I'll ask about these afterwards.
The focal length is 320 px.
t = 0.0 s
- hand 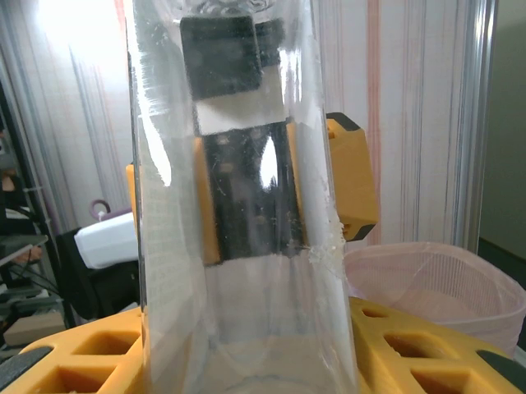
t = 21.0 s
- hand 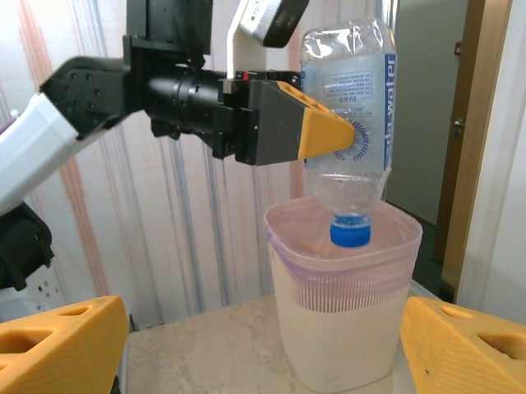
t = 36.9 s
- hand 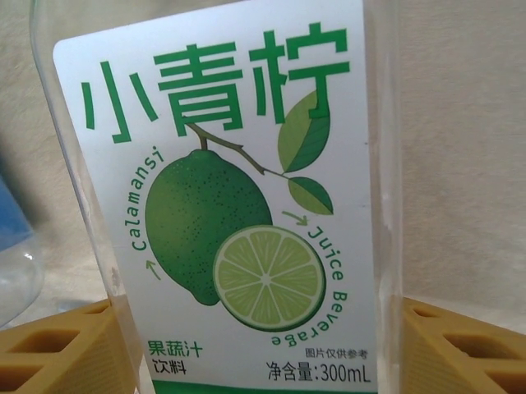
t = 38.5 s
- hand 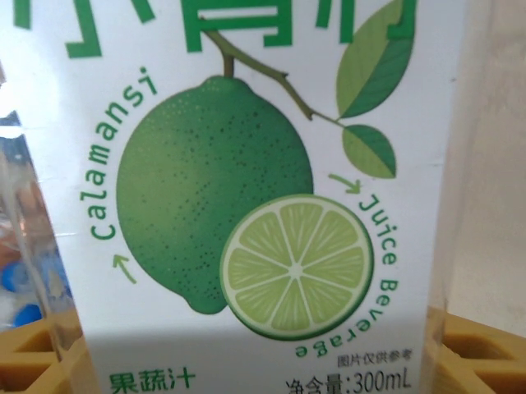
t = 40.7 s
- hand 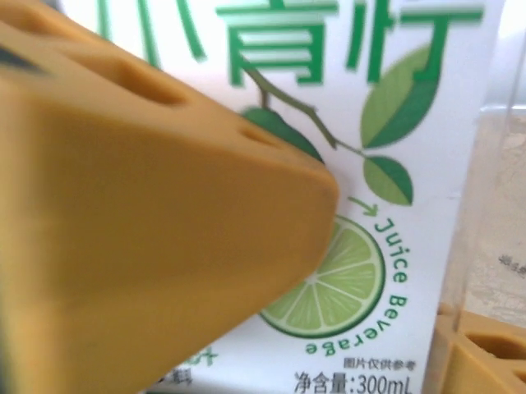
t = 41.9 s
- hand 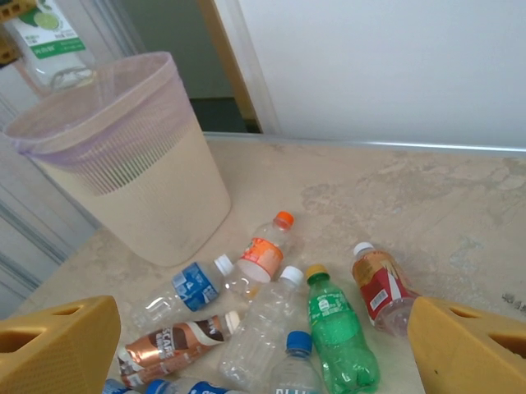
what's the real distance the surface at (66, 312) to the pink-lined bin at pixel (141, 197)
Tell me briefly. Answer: Best guess: 42.3 cm.
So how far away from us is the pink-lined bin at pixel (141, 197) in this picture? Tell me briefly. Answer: 48.2 cm or so.
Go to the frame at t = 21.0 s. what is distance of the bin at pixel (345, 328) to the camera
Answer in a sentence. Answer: It's about 52.4 cm away.
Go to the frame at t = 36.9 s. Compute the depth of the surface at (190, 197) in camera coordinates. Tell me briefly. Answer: Somewhere near 6.3 cm.
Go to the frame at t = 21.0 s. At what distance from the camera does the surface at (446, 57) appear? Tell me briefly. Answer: Maybe 231.8 cm.
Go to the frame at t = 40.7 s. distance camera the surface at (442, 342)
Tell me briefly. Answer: 7.1 cm.
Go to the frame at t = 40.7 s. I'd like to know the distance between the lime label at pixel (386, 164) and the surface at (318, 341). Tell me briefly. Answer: Around 4.1 cm, point to point.
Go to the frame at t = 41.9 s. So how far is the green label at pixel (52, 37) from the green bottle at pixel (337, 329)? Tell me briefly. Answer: Roughly 48.0 cm in a straight line.
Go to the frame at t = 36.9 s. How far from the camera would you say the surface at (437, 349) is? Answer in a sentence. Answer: The camera is 6.4 cm from the surface at (437, 349).
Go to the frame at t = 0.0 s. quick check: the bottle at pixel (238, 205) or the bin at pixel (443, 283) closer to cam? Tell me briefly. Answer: The bottle, I think.
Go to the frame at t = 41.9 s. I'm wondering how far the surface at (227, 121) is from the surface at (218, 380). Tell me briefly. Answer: approx 249.6 cm
